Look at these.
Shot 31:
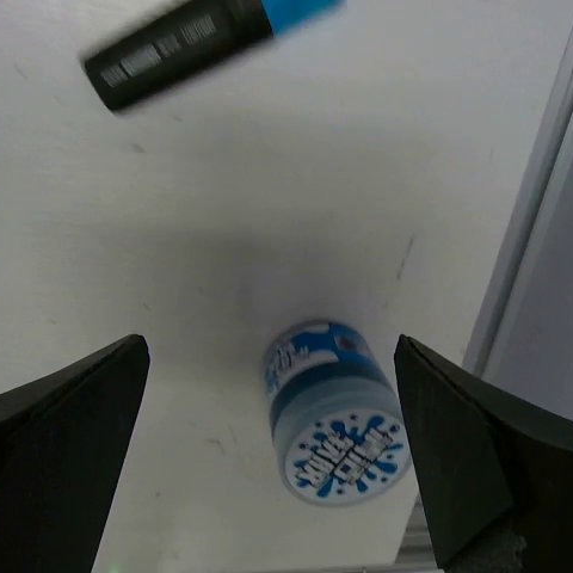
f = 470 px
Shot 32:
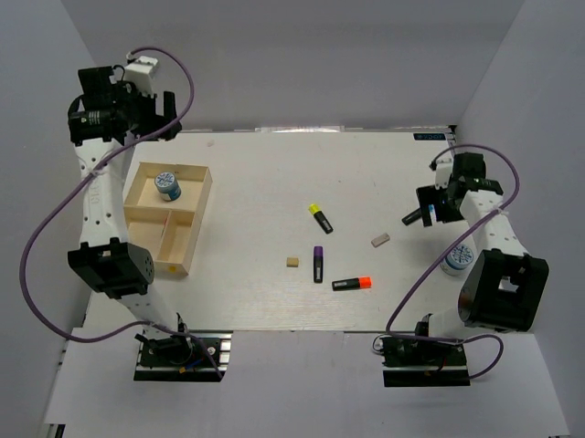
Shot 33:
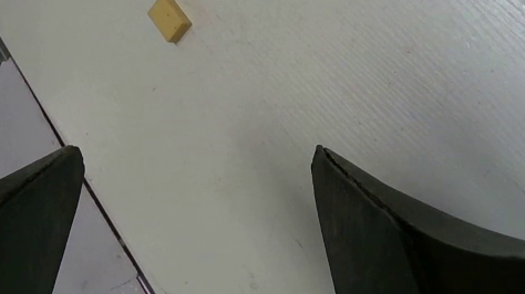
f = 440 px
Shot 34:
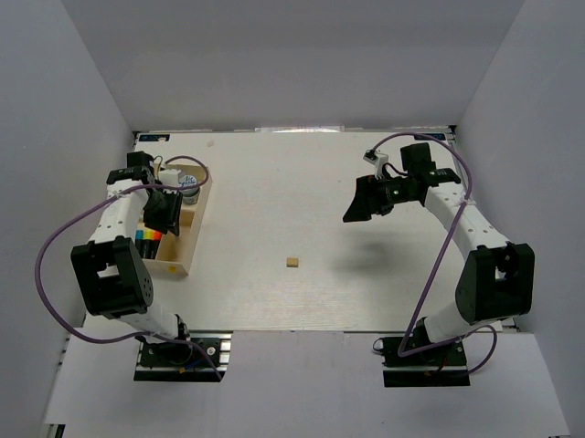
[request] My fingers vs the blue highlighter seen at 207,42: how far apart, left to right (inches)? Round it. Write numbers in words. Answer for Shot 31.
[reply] left: one inch
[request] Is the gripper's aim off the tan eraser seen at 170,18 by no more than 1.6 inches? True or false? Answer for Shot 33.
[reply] false
